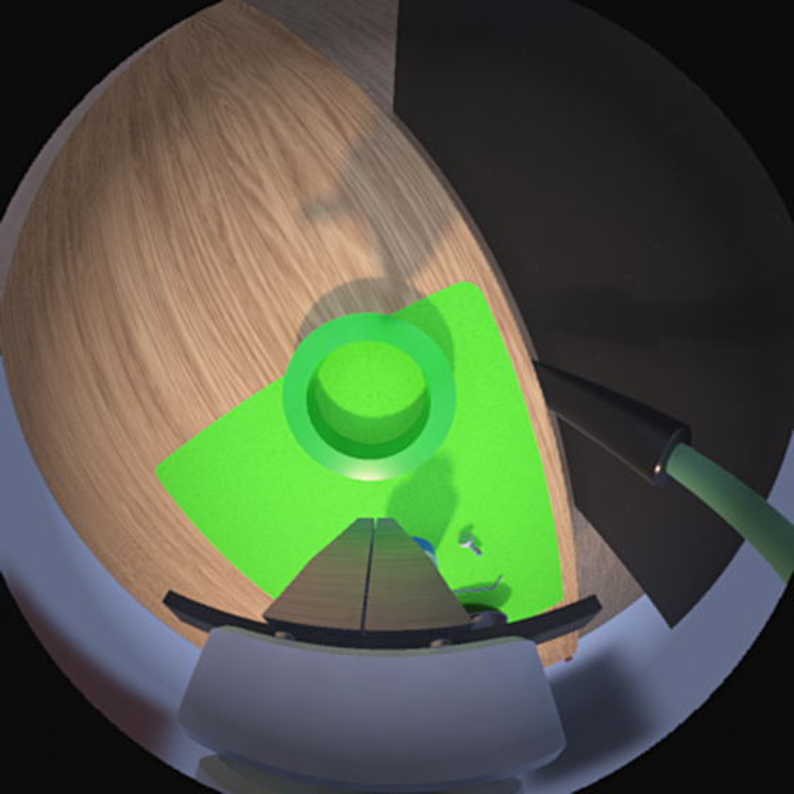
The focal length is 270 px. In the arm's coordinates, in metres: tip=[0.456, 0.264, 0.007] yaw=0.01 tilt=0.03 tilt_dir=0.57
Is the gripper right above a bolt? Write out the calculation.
Bolt: pixel (467, 542)
Where the gripper would land: (380, 422)
Error right in the image ≈ 0.070 m
Error up in the image ≈ -0.118 m
Image right, in the arm's axes = (cos(yaw), sin(yaw)) = (cos(0.01), sin(0.01)) = (1.000, 0.010)
Image up, in the arm's axes = (-sin(yaw), cos(yaw)) = (-0.010, 1.000)
Move = error right * image right + error up * image up = 0.070 * (1.000, 0.010) + (-0.118) * (-0.010, 1.000) = (0.071, -0.117) m
Goal = tip + move = (0.456, 0.264) + (0.071, -0.117) = (0.527, 0.147) m
Length of the move = sqrt(0.071^2 + (-0.117)^2) = 0.137 m
Lined up (within 0.02 m)? 0.137 >= 0.02, so no
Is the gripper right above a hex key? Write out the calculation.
Hex key: pixel (479, 589)
Where the gripper would land: (380, 422)
Error right in the image ≈ 0.103 m
Error up in the image ≈ -0.229 m
Image right, in the arm's axes = (cos(yaw), sin(yaw)) = (cos(0.01), sin(0.01)) = (1.000, 0.010)
Image up, in the arm's axes = (-sin(yaw), cos(yaw)) = (-0.010, 1.000)
Move = error right * image right + error up * image up = 0.103 * (1.000, 0.010) + (-0.229) * (-0.010, 1.000) = (0.105, -0.228) m
Goal = tip + move = (0.456, 0.264) + (0.105, -0.228) = (0.561, 0.036) m
Length of the move = sqrt(0.105^2 + (-0.228)^2) = 0.251 m
Lined up (within 0.02 m)? 0.251 >= 0.02, so no
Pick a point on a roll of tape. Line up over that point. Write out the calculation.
Roll of tape: pixel (360, 453)
Where the gripper would land: (380, 422)
Error right in the image ≈ -0.014 m
Error up in the image ≈ -0.016 m
Image right, in the arm's axes = (cos(yaw), sin(yaw)) = (cos(0.01), sin(0.01)) = (1.000, 0.010)
Image up, in the arm's axes = (-sin(yaw), cos(yaw)) = (-0.010, 1.000)
Move = error right * image right + error up * image up = -0.014 * (1.000, 0.010) + (-0.016) * (-0.010, 1.000) = (-0.014, -0.016) m
Goal = tip + move = (0.456, 0.264) + (-0.014, -0.016) = (0.442, 0.248) m
Length of the move = sqrt((-0.014)^2 + (-0.016)^2) = 0.021 m
Lined up before moving (within 0.02 m)? 0.021 >= 0.02, so no
